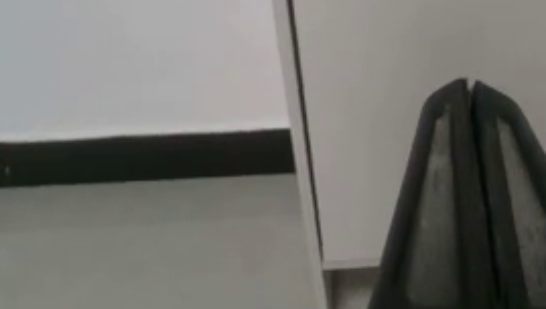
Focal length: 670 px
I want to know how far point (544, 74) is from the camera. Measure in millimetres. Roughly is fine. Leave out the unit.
446
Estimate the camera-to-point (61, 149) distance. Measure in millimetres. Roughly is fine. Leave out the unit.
898
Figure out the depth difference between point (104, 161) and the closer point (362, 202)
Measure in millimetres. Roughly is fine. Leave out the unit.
367
